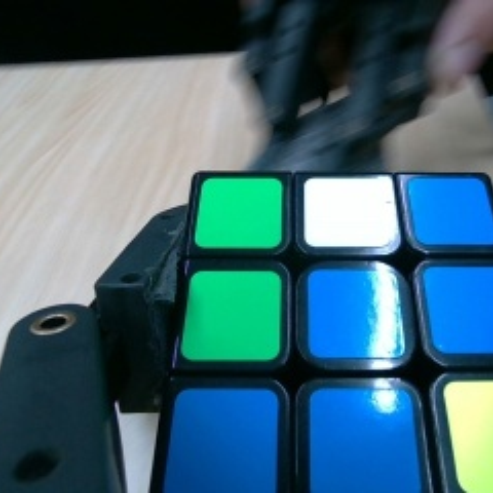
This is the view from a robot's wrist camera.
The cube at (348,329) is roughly 0.018 m across.
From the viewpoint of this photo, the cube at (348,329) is 0.073 m away.
